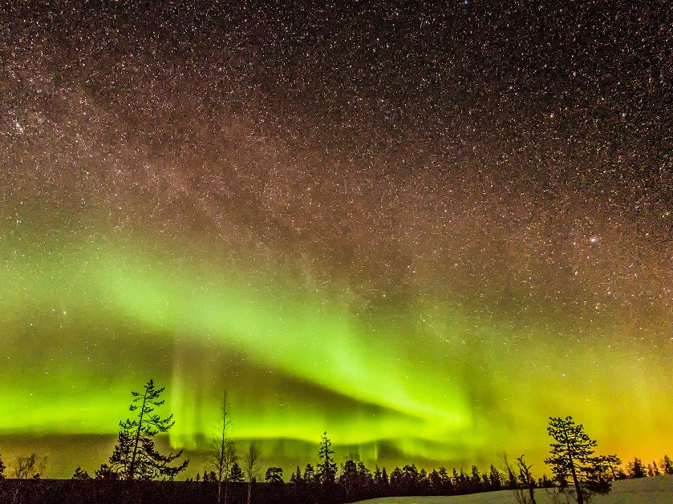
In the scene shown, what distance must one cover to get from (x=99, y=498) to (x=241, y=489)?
28.2 m

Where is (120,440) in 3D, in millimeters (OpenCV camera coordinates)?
(-17375, 15580, 29147)

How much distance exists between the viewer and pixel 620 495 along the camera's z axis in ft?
65.4

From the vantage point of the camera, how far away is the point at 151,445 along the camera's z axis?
29316mm

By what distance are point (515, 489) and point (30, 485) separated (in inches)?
1621

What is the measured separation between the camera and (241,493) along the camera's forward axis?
57838 mm

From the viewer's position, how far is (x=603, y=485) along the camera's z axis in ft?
54.8

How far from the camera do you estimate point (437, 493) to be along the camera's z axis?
7608 centimetres

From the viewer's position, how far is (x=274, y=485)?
2479 inches

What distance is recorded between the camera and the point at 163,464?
94.7 ft

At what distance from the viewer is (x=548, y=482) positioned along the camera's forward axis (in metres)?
24.9

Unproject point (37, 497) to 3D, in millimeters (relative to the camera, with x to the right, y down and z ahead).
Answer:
(-28902, 24301, 33244)

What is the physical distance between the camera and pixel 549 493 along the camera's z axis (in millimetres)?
26638

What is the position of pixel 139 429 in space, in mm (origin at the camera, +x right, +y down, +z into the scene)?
(-15806, 14587, 29260)

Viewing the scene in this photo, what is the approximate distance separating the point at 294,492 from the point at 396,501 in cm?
4032
